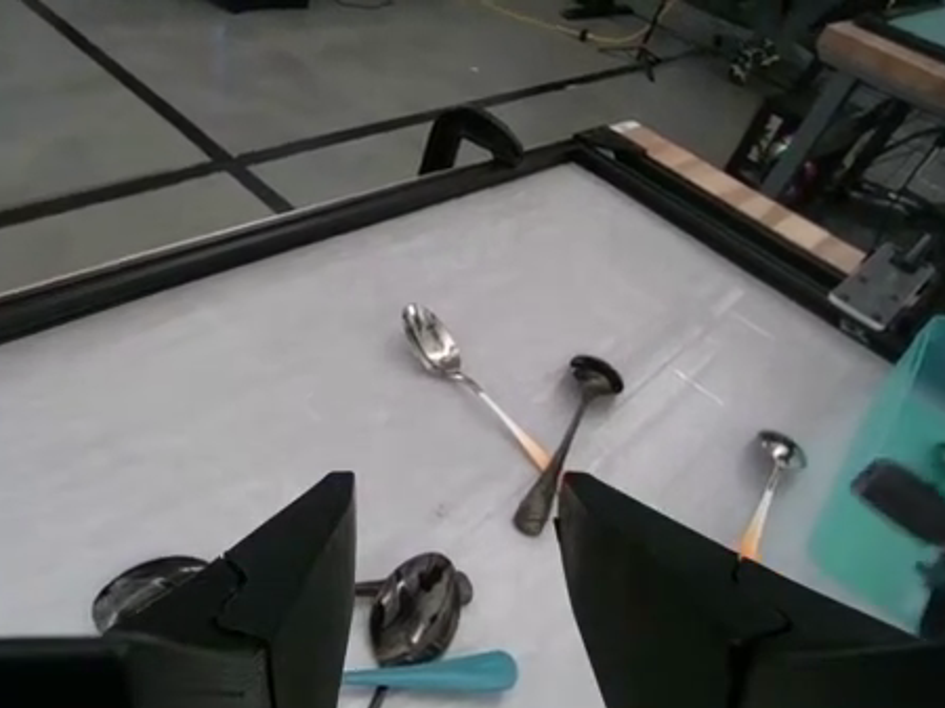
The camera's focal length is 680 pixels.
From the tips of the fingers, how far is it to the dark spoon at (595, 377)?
373 mm
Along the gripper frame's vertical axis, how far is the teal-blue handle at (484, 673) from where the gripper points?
down by 165 mm
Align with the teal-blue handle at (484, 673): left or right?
right
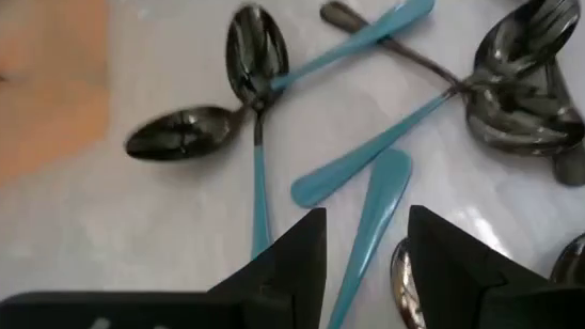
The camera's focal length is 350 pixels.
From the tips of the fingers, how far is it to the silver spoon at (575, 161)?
118 mm
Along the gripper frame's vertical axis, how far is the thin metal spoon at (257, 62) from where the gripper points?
up by 40 mm
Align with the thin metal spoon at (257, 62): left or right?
left
